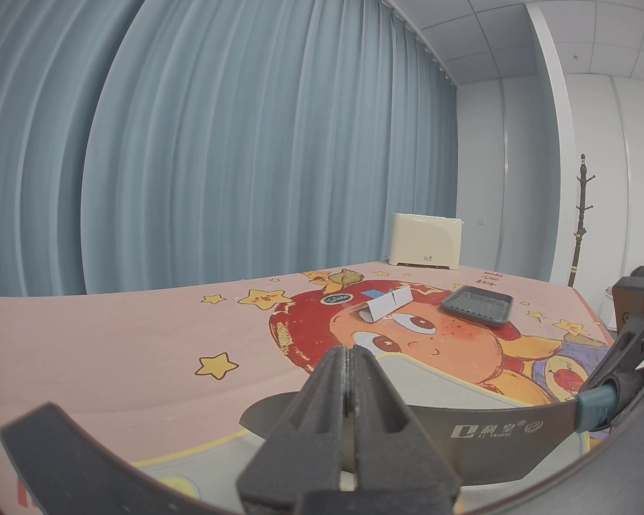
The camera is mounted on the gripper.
<question>How far does the camera sit from the spot at pixel x=299, y=246?</question>
<answer>About 111.8 cm</answer>
<question>What is the distance between the camera and the spot at pixel x=284, y=99?</question>
<answer>About 85.9 cm</answer>
<question>What's the distance to the spot at pixel x=324, y=235 from the camera position?</question>
<answer>About 120.2 cm</answer>
<question>Which object has the greater depth, the spot at pixel x=456, y=78 or the spot at pixel x=357, y=197?</question>
<answer>The spot at pixel x=456, y=78</answer>
